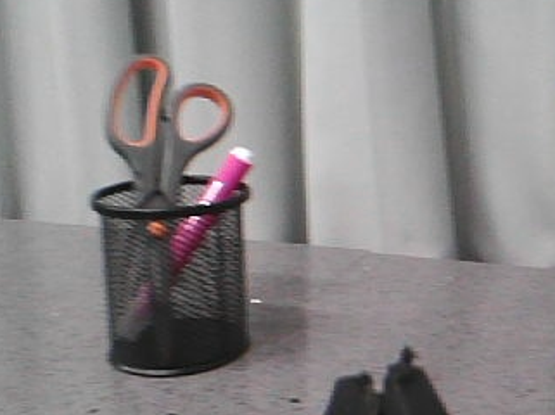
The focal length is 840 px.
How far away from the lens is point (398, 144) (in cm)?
67.3

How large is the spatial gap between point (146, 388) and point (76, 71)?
0.38m

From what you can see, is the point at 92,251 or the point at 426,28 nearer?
the point at 426,28

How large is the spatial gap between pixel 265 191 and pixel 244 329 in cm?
25.6

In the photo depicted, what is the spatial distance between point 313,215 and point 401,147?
0.348 ft

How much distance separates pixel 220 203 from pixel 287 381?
105 millimetres

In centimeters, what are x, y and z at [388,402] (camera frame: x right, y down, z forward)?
(1.3, 2.3, 10.1)

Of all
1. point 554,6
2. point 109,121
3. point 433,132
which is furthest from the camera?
point 433,132

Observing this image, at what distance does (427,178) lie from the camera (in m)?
0.68

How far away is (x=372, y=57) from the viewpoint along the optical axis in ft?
2.16

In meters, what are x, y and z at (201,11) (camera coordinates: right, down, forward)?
(-0.062, -0.163, 0.717)

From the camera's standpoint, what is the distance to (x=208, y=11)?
2.353 ft

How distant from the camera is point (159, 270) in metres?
0.48

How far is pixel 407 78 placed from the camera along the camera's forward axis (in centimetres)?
66.1

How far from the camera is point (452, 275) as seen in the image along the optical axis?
2.076ft

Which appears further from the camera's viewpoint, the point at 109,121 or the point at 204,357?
the point at 109,121

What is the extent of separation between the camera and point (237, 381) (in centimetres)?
47.3

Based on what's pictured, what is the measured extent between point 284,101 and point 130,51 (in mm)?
149

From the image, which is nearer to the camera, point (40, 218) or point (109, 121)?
point (109, 121)

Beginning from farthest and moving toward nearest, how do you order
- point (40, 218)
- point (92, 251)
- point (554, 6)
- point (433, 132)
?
1. point (40, 218)
2. point (92, 251)
3. point (433, 132)
4. point (554, 6)

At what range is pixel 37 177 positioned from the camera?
0.87 m

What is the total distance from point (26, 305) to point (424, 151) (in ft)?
1.04

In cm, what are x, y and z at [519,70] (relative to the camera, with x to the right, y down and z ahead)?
(19.2, -11.0, 65.6)
